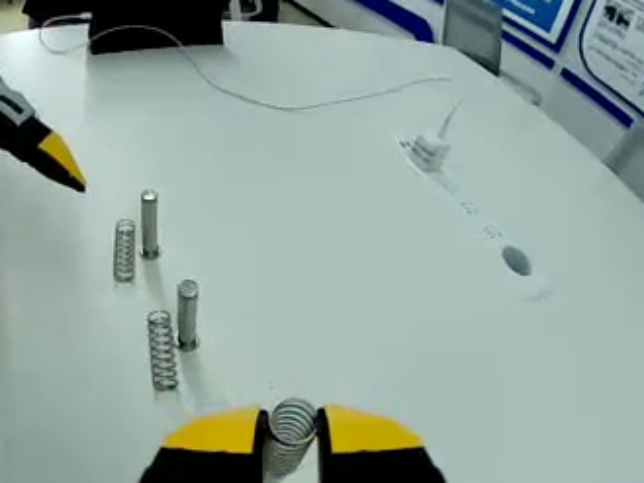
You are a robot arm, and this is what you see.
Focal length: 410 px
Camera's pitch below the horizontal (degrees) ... 42
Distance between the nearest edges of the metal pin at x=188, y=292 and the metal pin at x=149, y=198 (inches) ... 2.8
